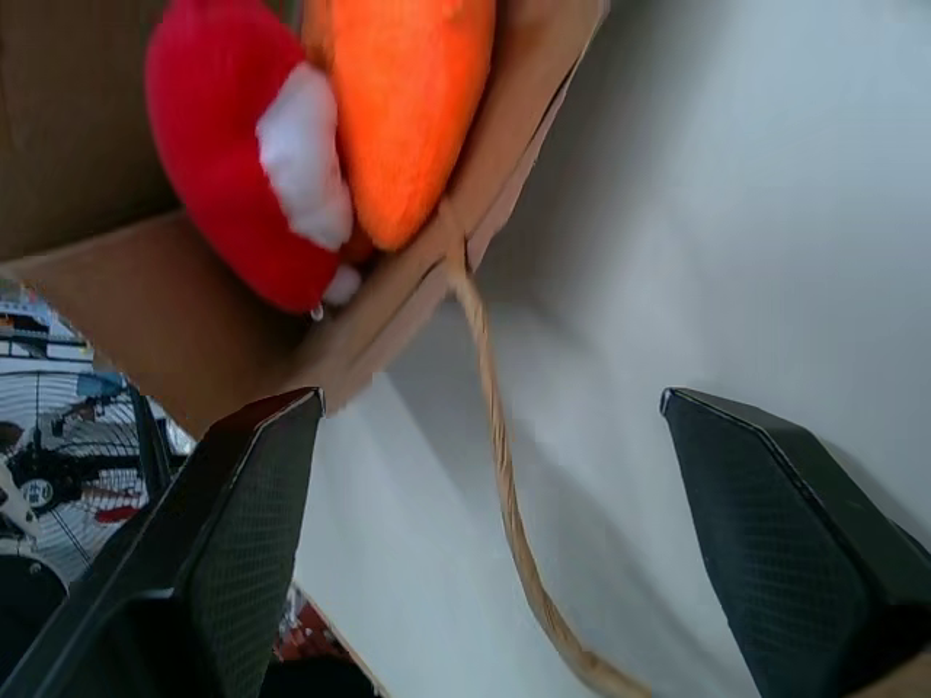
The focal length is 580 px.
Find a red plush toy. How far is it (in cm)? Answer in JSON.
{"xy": [240, 109], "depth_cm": 13.2}
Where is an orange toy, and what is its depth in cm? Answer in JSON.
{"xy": [409, 58], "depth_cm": 12.1}
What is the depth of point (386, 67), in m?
0.12
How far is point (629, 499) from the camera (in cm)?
11.9
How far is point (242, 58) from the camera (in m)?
0.13
